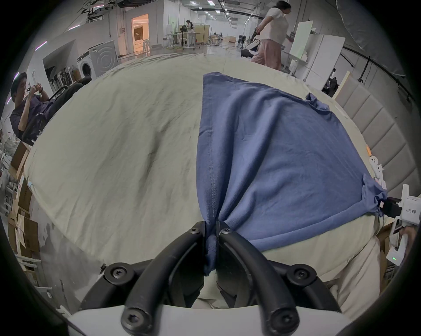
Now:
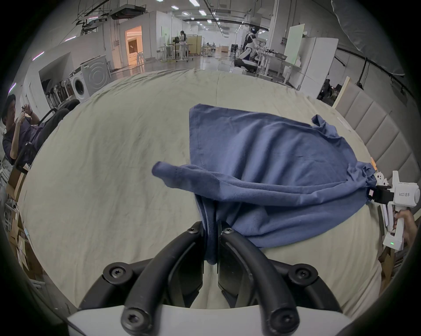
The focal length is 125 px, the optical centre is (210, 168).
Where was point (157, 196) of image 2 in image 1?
[179, 119]
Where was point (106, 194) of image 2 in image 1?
[134, 121]
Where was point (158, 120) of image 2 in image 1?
[177, 82]
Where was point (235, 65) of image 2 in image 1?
[242, 55]
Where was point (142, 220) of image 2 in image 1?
[166, 132]
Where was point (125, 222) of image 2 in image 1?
[150, 135]
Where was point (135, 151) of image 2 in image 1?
[160, 97]
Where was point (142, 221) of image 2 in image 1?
[166, 132]
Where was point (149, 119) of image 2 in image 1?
[169, 82]
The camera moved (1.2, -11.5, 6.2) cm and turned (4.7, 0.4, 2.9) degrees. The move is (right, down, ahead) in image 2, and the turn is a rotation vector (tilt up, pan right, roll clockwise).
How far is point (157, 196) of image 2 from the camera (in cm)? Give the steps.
In image 1: (179, 119)
Lens distortion: too large to triangulate
Depth by eye ≈ 17.0 cm
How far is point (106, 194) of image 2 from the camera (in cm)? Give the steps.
In image 1: (134, 121)
Lens distortion: too large to triangulate
Depth by eye ≈ 16.0 cm
